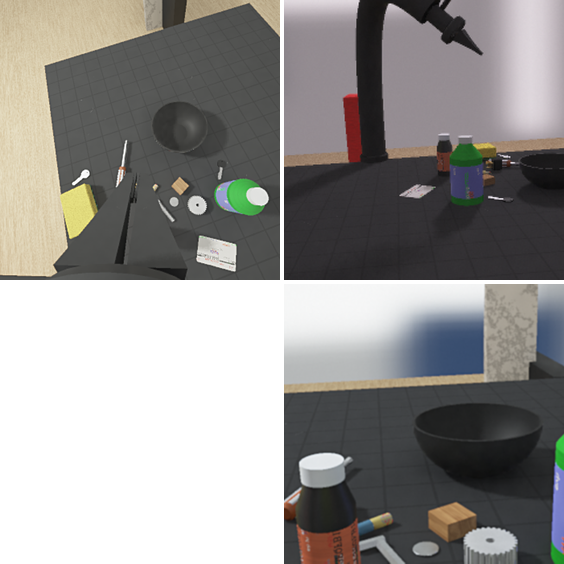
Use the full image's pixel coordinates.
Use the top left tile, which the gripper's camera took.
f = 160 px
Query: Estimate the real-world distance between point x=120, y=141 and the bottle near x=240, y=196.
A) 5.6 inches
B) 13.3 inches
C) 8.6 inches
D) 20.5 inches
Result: B
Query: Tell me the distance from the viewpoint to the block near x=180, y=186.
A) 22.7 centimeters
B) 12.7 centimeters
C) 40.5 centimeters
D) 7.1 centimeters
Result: C
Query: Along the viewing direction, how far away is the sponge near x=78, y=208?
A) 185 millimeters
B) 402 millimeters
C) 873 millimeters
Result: B
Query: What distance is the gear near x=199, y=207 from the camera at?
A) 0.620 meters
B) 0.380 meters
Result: B
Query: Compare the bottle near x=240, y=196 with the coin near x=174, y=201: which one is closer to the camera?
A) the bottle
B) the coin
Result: A
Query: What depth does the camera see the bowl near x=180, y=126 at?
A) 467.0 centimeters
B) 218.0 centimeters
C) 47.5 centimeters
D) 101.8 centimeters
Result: C
